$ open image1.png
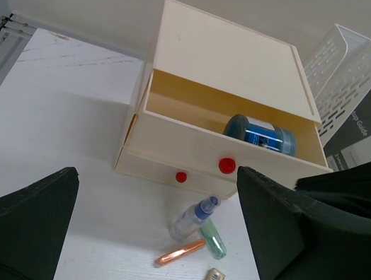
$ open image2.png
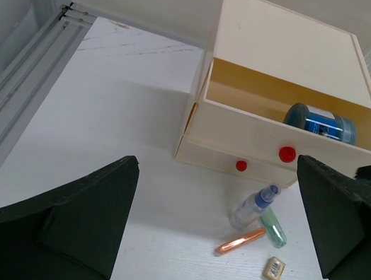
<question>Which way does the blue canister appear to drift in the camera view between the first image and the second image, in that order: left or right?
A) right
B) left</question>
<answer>A</answer>
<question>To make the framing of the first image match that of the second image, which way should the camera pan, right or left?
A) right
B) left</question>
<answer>B</answer>
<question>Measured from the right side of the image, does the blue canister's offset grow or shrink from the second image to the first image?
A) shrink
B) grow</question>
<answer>B</answer>
